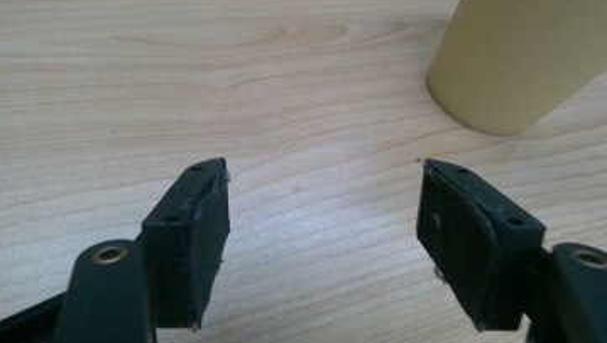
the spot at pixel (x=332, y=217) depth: 16cm.
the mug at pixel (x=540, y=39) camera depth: 16cm.
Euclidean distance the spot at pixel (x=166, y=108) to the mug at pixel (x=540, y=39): 17cm.
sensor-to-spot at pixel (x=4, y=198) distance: 14cm.
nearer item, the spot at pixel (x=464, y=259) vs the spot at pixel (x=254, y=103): The spot at pixel (x=464, y=259).
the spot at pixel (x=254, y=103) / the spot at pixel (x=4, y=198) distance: 12cm.
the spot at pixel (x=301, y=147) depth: 18cm.
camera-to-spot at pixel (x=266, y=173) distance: 17cm.
